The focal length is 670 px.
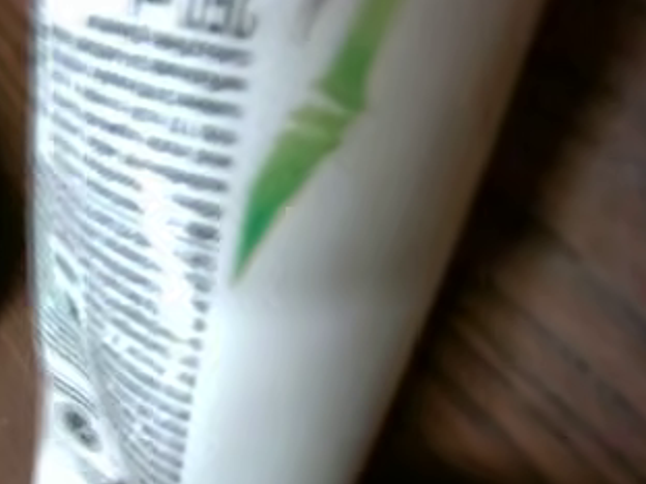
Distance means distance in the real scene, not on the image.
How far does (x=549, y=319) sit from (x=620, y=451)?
0.02m

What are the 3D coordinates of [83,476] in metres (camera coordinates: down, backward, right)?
(0.039, -0.104, -0.039)

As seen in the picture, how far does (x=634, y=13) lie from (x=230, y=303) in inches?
2.06

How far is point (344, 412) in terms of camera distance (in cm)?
7.4

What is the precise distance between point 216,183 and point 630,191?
46mm

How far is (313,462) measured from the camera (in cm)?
7.4

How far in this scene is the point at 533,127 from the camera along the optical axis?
0.08 meters

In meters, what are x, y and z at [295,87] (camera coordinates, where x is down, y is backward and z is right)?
(-0.014, -0.062, -0.003)

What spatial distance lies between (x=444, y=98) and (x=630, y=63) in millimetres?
25

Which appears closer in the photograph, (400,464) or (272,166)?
(272,166)

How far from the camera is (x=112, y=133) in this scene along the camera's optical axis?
0.227 feet

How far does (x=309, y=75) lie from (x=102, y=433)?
6.4 centimetres

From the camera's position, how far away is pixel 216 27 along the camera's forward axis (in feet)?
0.20

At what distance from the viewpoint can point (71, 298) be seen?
8.7cm

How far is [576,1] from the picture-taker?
0.264 feet

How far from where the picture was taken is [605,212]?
0.08 metres

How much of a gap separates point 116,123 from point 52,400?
59mm

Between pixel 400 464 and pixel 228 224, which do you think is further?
pixel 400 464

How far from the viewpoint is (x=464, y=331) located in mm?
90

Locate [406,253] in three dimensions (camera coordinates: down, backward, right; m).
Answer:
(0.001, -0.071, 0.008)

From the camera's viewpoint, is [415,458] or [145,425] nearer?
[145,425]
